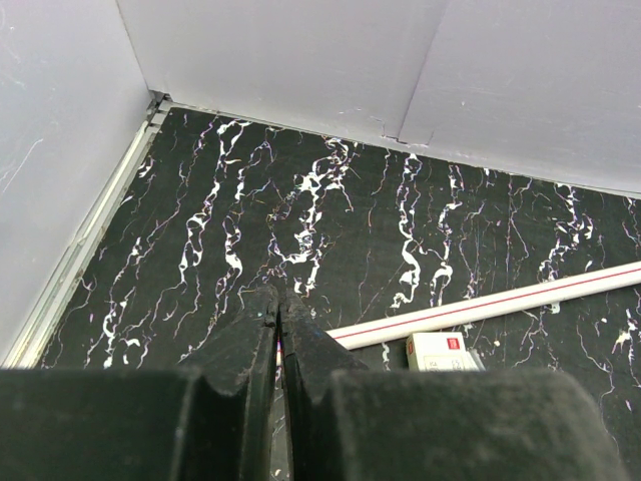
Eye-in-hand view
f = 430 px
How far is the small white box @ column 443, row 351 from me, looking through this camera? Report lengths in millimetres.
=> About 460 mm
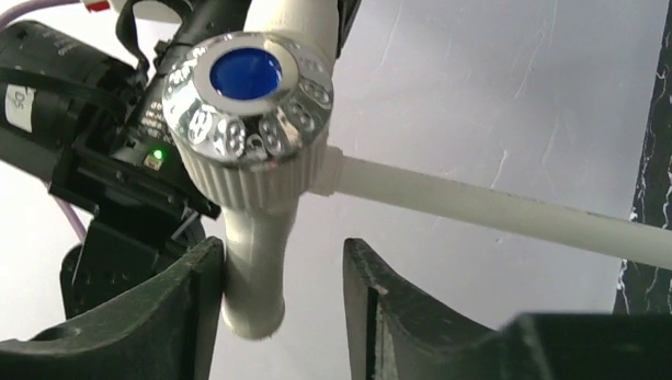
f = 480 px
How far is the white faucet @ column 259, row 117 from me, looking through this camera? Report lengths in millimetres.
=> About 96 mm
